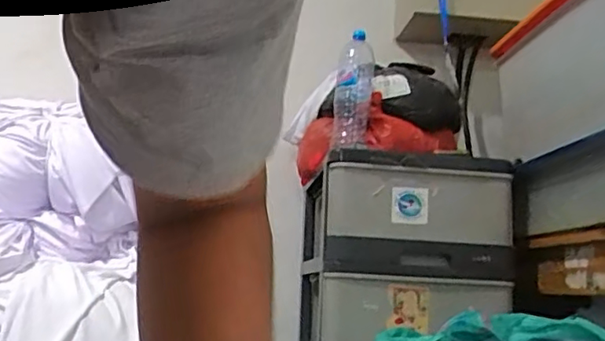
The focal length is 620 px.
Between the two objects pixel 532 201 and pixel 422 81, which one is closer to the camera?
pixel 532 201

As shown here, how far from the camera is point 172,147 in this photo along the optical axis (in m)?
0.319

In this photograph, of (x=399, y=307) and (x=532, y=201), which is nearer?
(x=399, y=307)

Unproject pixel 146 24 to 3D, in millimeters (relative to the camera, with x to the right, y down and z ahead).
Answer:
(-67, -63, 265)

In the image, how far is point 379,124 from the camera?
1442 millimetres

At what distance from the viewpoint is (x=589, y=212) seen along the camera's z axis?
117.3 cm

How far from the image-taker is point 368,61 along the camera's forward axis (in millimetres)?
1461

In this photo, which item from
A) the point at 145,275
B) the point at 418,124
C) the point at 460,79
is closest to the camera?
the point at 145,275

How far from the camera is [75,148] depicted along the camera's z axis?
1.369 meters

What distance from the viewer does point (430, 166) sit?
51.45 inches

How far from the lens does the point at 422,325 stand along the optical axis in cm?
120.7

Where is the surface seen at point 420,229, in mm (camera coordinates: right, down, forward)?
(241, 119, 1256)

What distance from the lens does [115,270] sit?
1.366 meters

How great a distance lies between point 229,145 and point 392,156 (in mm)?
1060

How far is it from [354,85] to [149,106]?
3.830ft

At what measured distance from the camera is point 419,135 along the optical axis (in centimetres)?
139.4

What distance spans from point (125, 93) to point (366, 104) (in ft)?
3.972

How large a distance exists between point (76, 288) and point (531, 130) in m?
1.050

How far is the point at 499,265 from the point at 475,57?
0.748 meters

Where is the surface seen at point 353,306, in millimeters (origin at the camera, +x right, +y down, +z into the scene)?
(106, 279, 1270)

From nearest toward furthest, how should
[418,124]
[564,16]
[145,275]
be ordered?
[145,275] < [564,16] < [418,124]

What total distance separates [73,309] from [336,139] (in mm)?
673
